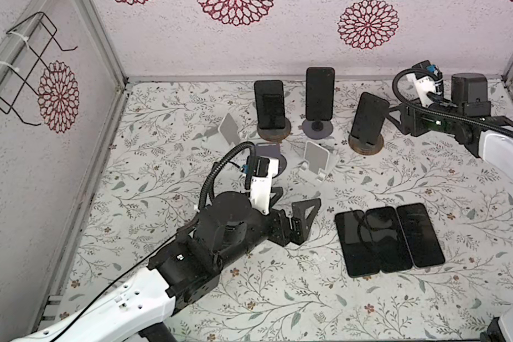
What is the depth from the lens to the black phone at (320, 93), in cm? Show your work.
Actual size ≈ 14.2 cm
Opposite edges: (320, 66), (320, 120)
Size in the image = 120 - 66 = 54 px
Focal length ≈ 410 px
Distance from the camera = focal length * actual size / size in the image = 410 * 14.2 / 54 = 107.8 cm
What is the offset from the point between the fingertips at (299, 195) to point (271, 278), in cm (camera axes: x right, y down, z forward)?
-5.7, 19.5, 11.0
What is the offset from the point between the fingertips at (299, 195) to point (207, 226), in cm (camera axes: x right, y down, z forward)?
-12.4, 0.2, -20.4
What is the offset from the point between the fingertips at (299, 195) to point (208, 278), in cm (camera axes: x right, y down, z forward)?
-12.6, 8.0, -18.8
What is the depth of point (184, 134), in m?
1.112
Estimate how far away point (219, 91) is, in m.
1.214
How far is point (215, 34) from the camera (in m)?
1.163
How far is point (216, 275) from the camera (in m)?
0.578
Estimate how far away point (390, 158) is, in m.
1.060
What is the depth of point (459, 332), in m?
0.799
